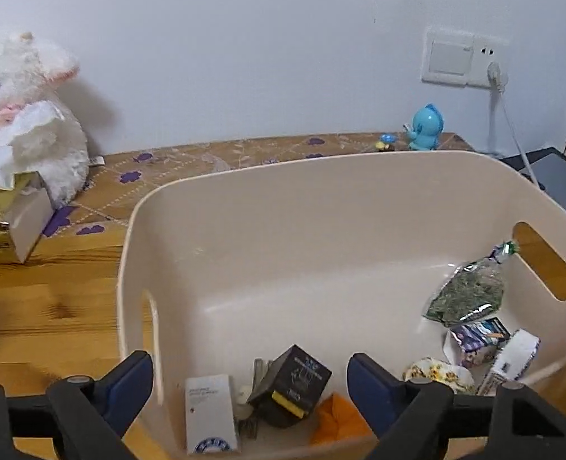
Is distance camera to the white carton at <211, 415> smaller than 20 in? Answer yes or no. Yes.
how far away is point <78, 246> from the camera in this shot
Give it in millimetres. 413
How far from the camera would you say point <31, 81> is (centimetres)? 40.7
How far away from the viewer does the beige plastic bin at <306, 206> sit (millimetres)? 324
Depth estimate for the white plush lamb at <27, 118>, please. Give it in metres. 0.406
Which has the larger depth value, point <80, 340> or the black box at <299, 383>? point <80, 340>
